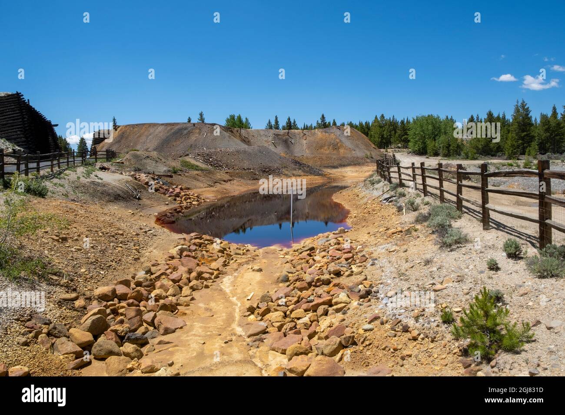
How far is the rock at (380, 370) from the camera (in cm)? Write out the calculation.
Opposite edges: (367, 371), (391, 371)
Real size ≈ 33.1 cm
Apparent size = 391 - 367 = 24 px
Focal length ≈ 360 px
Distance from the camera = focal length · real size / apparent size = 360 · 33.1 / 24 = 496.5 cm
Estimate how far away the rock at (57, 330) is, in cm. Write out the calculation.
Opposite edges: (48, 331), (67, 331)
Real size ≈ 36.6 cm
Apparent size = 67 - 48 = 19 px
Distance from the camera = focal length · real size / apparent size = 360 · 36.6 / 19 = 693.5 cm
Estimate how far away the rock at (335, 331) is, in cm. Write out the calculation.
Opposite edges: (325, 336), (346, 327)
Real size ≈ 38.8 cm
Apparent size = √((346 - 325)² + (336 - 327)²) = 23 px
Distance from the camera = focal length · real size / apparent size = 360 · 38.8 / 23 = 607.3 cm
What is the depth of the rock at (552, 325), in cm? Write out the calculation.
Opposite edges: (545, 327), (564, 322)
Real size ≈ 24.6 cm
Apparent size = √((564 - 545)² + (327 - 322)²) = 20 px
Distance from the camera = focal length · real size / apparent size = 360 · 24.6 / 20 = 442.8 cm
